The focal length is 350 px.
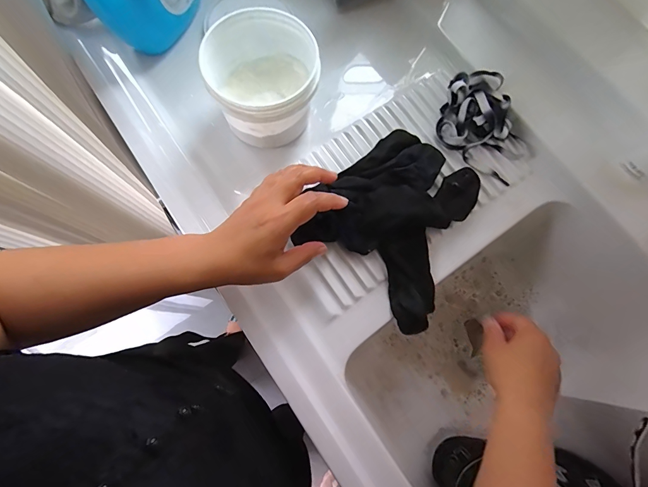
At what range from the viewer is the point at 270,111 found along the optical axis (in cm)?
36.8

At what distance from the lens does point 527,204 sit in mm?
466

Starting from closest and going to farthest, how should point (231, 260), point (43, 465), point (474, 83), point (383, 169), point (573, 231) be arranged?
point (43, 465), point (231, 260), point (383, 169), point (474, 83), point (573, 231)

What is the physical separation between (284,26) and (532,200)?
376mm

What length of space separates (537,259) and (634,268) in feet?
0.39

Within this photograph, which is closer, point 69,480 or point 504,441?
point 69,480

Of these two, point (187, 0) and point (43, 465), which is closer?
point (43, 465)

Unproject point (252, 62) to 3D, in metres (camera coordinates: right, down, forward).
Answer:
(-0.091, -0.231, 0.447)

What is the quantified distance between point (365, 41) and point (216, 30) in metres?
0.30

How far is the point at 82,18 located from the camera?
47.8cm

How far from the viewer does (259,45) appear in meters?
0.43

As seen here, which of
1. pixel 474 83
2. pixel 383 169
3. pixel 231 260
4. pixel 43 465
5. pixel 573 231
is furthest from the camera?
pixel 573 231

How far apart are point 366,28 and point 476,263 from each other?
0.43 meters

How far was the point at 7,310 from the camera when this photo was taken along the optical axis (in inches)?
10.69

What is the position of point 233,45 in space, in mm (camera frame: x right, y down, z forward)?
(-106, -232, 410)

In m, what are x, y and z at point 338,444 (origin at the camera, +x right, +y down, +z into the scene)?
(0.015, 0.215, 0.380)

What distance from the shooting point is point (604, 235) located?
0.53 metres

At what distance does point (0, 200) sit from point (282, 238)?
0.61 metres

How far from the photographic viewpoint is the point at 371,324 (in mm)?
406

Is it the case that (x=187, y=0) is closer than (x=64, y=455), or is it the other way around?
(x=64, y=455)

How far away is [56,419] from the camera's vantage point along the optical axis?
0.18m

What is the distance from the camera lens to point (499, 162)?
18.54 inches

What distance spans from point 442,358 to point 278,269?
0.37m
